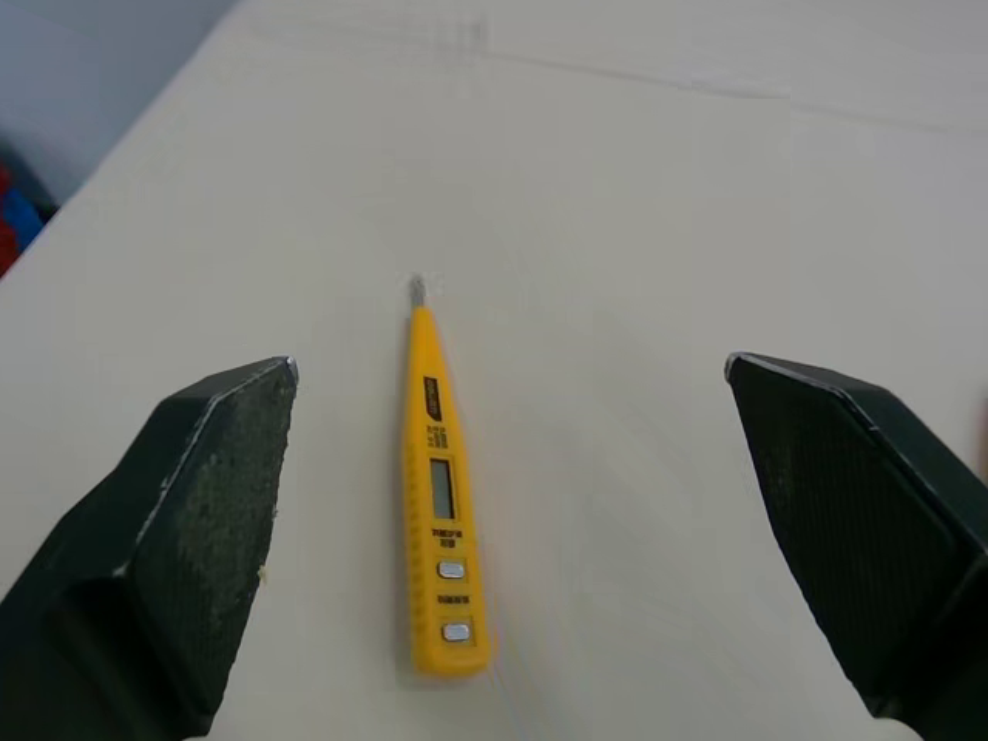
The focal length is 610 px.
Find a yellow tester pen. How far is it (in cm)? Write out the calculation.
Position in the image: (437, 510)
Edge pixels: (403, 479), (467, 475)
Apparent span = √((467 − 403)² + (479 − 475)²) = 64 px
Physical span ≈ 1.8 cm
Distance from the camera = focal length × physical span / apparent span = 610 × 1.8 / 64 = 17.2 cm
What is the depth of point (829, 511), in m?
0.07
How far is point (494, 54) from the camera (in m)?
0.33
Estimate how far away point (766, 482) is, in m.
0.09
